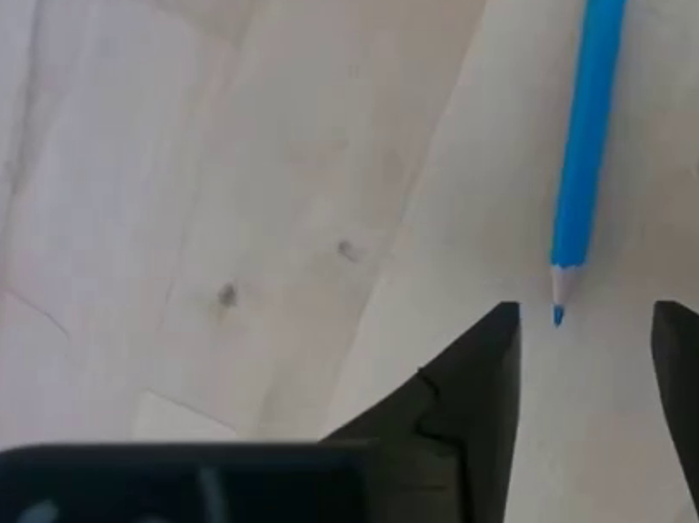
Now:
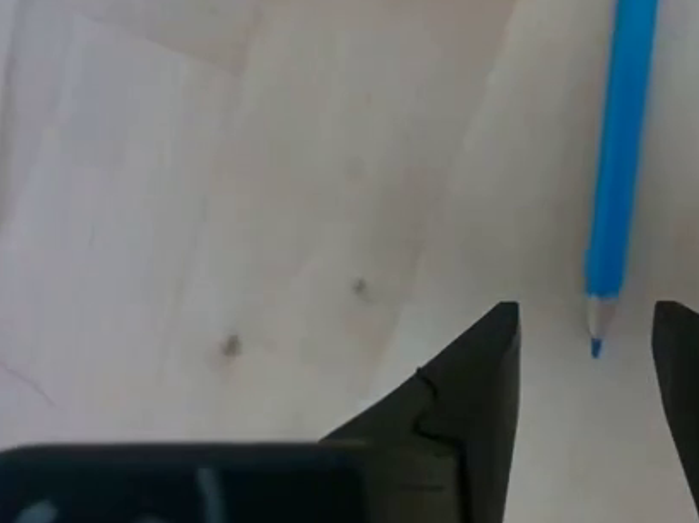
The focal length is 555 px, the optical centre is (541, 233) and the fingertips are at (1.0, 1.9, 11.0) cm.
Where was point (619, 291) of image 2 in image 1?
[583, 264]
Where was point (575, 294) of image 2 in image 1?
[540, 265]
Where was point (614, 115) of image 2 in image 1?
[582, 100]
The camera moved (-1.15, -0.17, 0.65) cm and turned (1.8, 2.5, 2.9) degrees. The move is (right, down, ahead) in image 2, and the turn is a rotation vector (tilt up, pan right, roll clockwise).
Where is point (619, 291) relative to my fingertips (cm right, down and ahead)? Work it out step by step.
In image 1: (583, 264)
Lens distortion: small
Without the rotation = (583, 264) rotated by (-1.8, -2.5, -2.9) degrees = (561, 280)
Shift in x = 561 − 619 = -58 px
Pixels from centre = 561 − 541 = 20 px
Depth = (focal length × move right − pixels from centre × move ahead) ÷ shift = (555 × (-1.15) − 20 × 0.65) ÷ (-58) = (-638.25 − 13) ÷ (-58) = -651.25 ÷ (-58) = 11.2 cm
Right of the camera = (x − centre x) × depth ÷ focal length = (619 − 541) × 11.2 ÷ 555 = 1.6 cm
Down from the camera = (y − centre y) × depth ÷ focal length = (291 − 233) × 11.2 ÷ 555 = 1.2 cm
From the fingertips = (right, down, depth) − fingertips = (1.6, 1.2, 11.2) − (1.0, 1.9, 11.0) = (0.6, -0.7, 0.2) cm
Is that point where the fingertips would close? yes
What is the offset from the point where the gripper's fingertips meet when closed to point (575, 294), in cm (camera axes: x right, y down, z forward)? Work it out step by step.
In image 1: (540, 265)
Lens distortion: small
Without the rotation = (540, 265) rotated by (-1.8, -2.5, -2.9) degrees = (518, 283)
Shift in x = 518 − 575 = -57 px
Pixels from centre = 518 − 541 = -23 px
Depth = (focal length × move right − pixels from centre × move ahead) ÷ shift = (555 × (-1.15) − (-23) × 0.65) ÷ (-57) = (-638.25 − (-14.95)) ÷ (-57) = -623.3 ÷ (-57) = 10.9 cm
Right of the camera = (x − centre x) × depth ÷ focal length = (575 − 541) × 10.9 ÷ 555 = 0.7 cm
Down from the camera = (y − centre y) × depth ÷ focal length = (294 − 233) × 10.9 ÷ 555 = 1.2 cm
From the fingertips = (right, down, depth) − fingertips = (0.7, 1.2, 10.9) − (1.0, 1.9, 11.0) = (-0.3, -0.7, -0.1) cm
Is that point where the fingertips would close? yes
